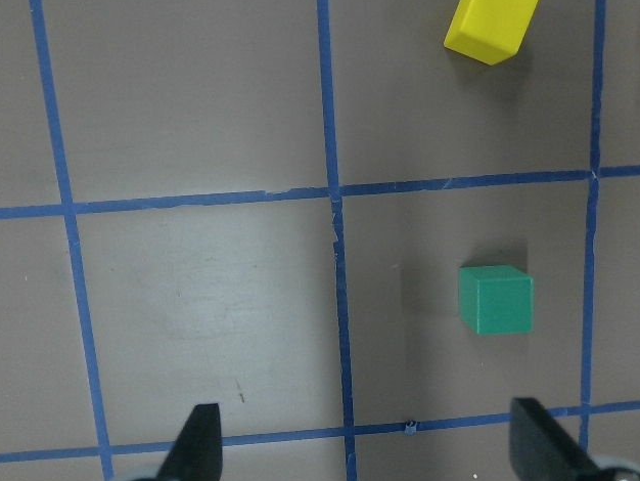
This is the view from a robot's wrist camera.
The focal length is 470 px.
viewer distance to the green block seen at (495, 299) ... 0.403 m
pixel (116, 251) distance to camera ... 0.433 m
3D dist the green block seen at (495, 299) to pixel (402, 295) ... 0.085 m
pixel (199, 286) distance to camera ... 0.441 m
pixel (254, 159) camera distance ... 0.423 m
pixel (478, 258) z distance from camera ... 0.445 m
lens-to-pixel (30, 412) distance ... 0.459 m
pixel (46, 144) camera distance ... 0.415 m
